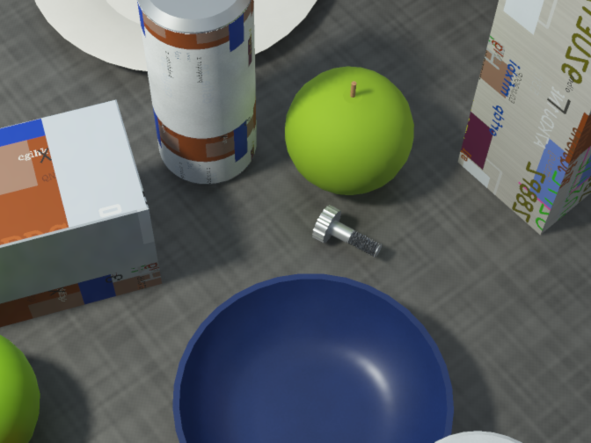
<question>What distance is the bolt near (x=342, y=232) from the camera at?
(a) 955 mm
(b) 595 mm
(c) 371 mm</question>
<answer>(b) 595 mm</answer>
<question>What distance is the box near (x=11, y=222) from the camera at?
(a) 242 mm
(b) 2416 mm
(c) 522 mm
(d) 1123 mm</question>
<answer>(c) 522 mm</answer>
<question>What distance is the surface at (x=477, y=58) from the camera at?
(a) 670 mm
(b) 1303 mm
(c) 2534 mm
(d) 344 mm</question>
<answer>(a) 670 mm</answer>
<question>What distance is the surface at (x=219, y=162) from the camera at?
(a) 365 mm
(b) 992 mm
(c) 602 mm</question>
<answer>(c) 602 mm</answer>
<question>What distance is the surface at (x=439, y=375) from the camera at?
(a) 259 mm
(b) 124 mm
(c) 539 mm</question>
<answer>(c) 539 mm</answer>
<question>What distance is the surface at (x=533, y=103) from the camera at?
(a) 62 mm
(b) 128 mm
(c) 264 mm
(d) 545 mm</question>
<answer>(d) 545 mm</answer>
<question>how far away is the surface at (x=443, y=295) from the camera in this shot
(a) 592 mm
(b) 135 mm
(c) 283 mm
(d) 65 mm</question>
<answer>(a) 592 mm</answer>
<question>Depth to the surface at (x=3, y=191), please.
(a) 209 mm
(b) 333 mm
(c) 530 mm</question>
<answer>(c) 530 mm</answer>
